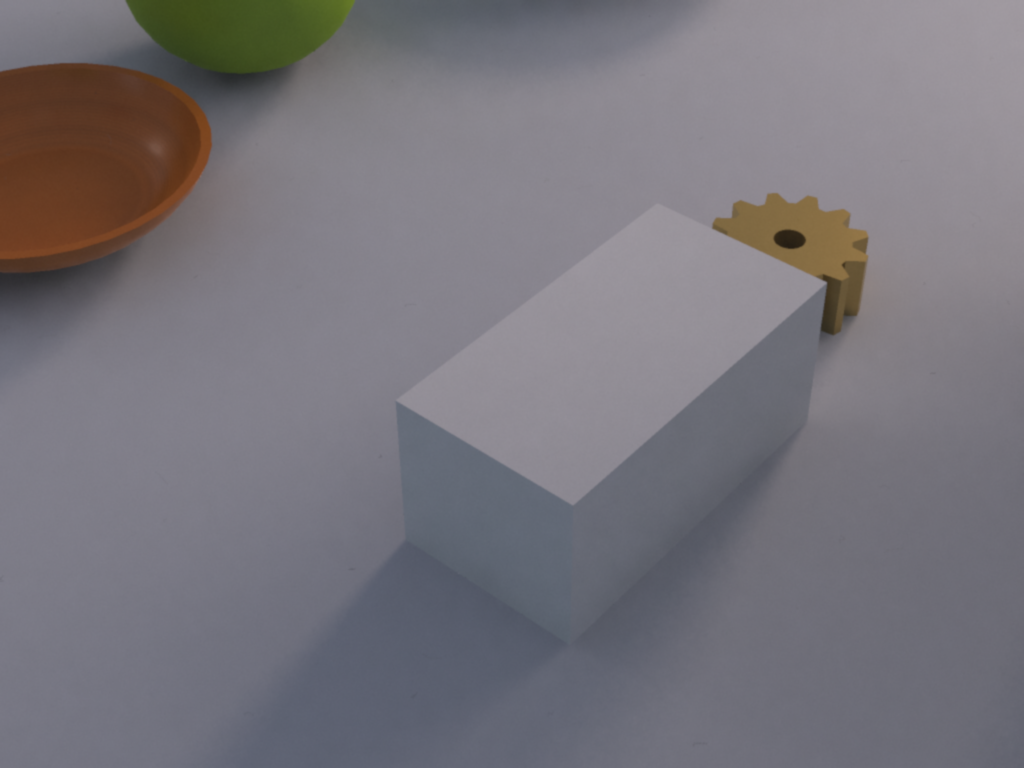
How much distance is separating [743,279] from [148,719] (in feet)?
0.533

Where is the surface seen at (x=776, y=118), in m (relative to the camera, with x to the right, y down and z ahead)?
(0.080, -0.080, 0.521)

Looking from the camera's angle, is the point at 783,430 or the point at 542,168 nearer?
the point at 783,430

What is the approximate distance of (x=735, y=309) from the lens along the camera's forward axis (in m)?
0.386

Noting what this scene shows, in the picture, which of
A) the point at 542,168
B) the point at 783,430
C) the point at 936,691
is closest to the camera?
the point at 936,691

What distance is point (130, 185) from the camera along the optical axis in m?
0.491

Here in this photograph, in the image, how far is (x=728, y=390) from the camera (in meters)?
0.376

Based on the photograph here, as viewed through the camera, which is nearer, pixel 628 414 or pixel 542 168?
pixel 628 414

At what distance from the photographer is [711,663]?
36.5 centimetres

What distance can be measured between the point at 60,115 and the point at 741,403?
237 millimetres

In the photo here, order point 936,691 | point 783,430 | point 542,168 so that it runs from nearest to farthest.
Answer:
1. point 936,691
2. point 783,430
3. point 542,168

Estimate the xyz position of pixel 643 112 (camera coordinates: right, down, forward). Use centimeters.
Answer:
(4.0, -8.2, 52.4)

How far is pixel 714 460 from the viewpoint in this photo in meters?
0.387

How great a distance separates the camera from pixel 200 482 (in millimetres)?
407

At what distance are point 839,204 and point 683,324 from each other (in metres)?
0.125

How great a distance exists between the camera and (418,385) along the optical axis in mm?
368

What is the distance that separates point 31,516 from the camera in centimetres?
39.9

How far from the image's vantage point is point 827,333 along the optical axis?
44.6 cm

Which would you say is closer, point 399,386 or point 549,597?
point 549,597

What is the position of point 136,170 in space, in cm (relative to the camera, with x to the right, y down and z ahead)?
(-10.8, -6.1, 49.5)

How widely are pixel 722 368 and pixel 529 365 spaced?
0.042 metres

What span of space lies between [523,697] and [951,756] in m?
0.087

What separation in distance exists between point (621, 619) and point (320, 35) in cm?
23.1
